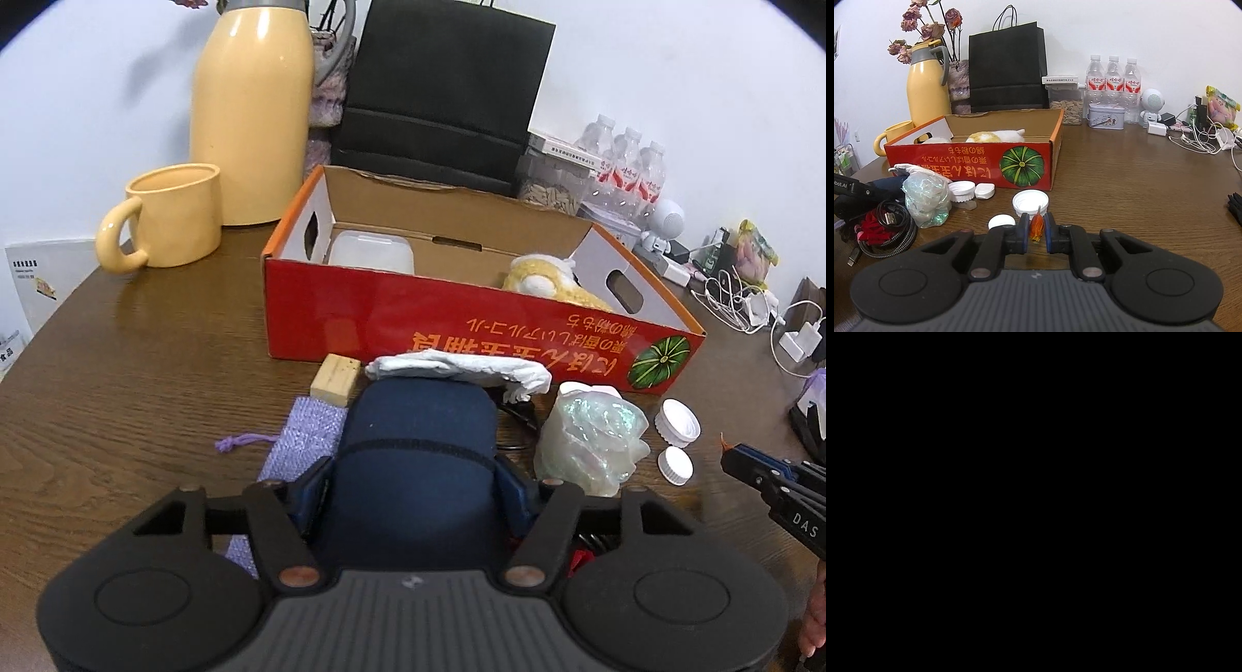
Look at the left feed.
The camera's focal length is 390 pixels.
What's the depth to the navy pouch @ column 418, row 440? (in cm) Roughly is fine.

Approximately 14 cm.

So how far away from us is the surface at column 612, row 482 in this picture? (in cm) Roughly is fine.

The camera is 17 cm from the surface at column 612, row 482.

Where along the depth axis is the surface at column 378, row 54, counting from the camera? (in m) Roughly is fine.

0.38 m or so.

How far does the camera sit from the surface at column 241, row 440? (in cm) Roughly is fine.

Around 19 cm.

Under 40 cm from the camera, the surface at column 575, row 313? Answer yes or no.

Yes.

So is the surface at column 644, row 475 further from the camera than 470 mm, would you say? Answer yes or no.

No.

